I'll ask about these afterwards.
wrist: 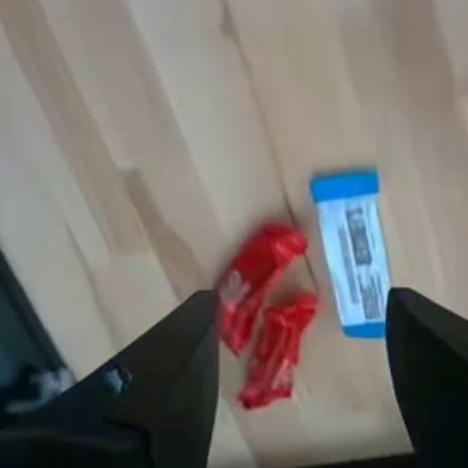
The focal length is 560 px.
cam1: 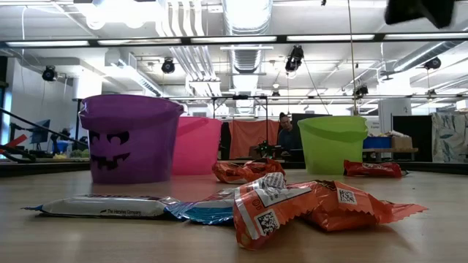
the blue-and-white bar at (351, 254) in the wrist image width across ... 1.2 inches
